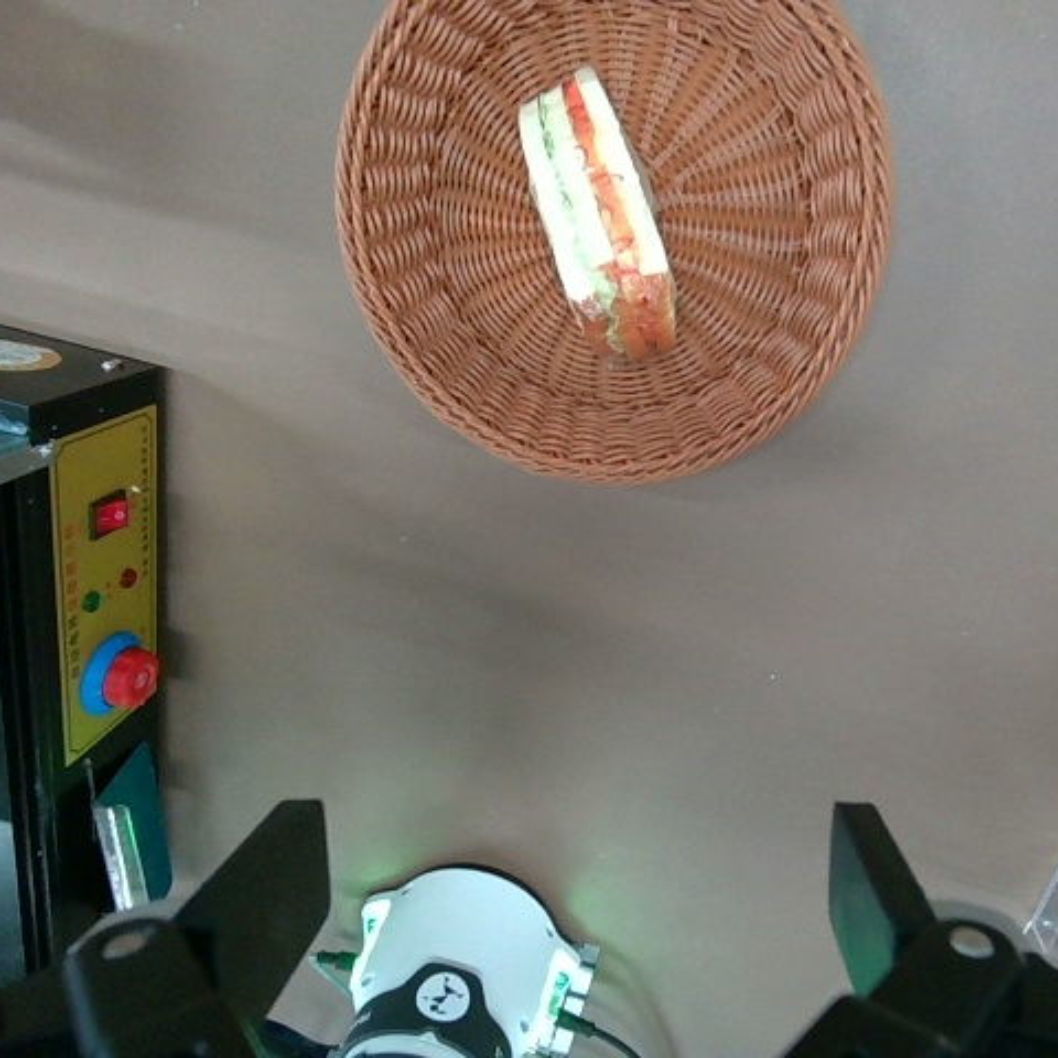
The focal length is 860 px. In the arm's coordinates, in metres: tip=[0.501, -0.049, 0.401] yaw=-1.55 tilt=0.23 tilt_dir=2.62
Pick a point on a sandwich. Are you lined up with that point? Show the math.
Sandwich: pixel (594, 212)
Where the gripper would land: (698, 411)
Gap right in the picture ≈ -0.046 m
Gap up in the picture ≈ 0.110 m
Picture right, in the arm's axes = (cos(yaw), sin(yaw)) = (cos(-1.55), sin(-1.55)) = (0.021, -1.000)
Picture up, in the arm's axes = (-sin(yaw), cos(yaw)) = (1.000, 0.021)
Move = gap right × picture right + gap up × picture up = -0.046 × (0.021, -1.000) + 0.110 × (1.000, 0.021) = (0.109, 0.048) m
Goal = tip + move = (0.501, -0.049) + (0.109, 0.048) = (0.610, -0.001) m
Distance to move = √(0.109² + 0.048²) = 0.119 m
Lined up (within 0.02 m)? 0.119 ≥ 0.02, so no
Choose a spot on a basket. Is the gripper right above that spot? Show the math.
Basket: pixel (774, 331)
Where the gripper would land: (698, 411)
Gap right in the picture ≈ 0.043 m
Gap up in the picture ≈ 0.045 m
Picture right, in the arm's axes = (cos(yaw), sin(yaw)) = (cos(-1.55), sin(-1.55)) = (0.021, -1.000)
Picture up, in the arm's axes = (-sin(yaw), cos(yaw)) = (1.000, 0.021)
Move = gap right × picture right + gap up × picture up = 0.043 × (0.021, -1.000) + 0.045 × (1.000, 0.021) = (0.046, -0.042) m
Goal = tip + move = (0.501, -0.049) + (0.046, -0.042) = (0.547, -0.091) m
Distance to move = √(0.046² + (-0.042)²) = 0.062 m
Lined up (within 0.02 m)? 0.062 ≥ 0.02, so no
